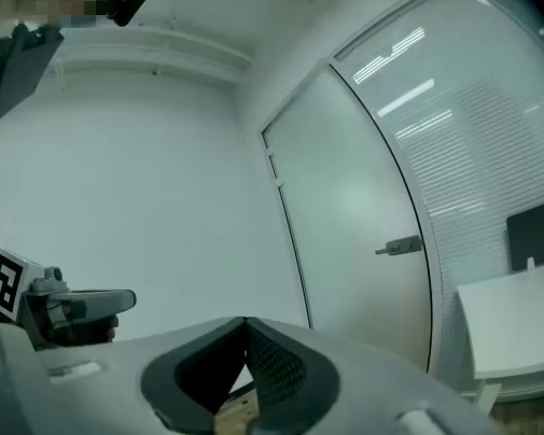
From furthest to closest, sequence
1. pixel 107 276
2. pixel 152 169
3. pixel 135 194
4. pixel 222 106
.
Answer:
1. pixel 222 106
2. pixel 152 169
3. pixel 135 194
4. pixel 107 276

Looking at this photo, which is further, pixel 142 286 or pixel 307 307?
pixel 307 307

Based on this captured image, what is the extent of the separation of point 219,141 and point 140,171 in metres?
0.83

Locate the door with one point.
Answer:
[353,229]

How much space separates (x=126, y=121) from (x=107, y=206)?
0.89 metres

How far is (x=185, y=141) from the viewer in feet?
4.38

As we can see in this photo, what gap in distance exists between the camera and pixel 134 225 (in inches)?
34.53

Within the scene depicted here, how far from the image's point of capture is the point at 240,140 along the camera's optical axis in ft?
5.66

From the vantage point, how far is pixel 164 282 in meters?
0.87

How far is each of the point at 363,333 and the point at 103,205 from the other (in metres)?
1.96

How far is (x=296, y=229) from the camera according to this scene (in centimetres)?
129.2

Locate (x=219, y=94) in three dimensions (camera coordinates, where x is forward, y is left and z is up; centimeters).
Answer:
(186.2, 65.2, 168.4)

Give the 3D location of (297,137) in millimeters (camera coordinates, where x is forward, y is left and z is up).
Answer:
(1248, -214, 638)

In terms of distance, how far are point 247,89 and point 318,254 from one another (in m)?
2.00

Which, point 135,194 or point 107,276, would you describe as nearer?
point 107,276

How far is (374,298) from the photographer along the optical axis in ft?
2.70

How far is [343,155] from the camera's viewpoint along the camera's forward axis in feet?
3.23

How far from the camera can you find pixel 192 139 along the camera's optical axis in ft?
4.54
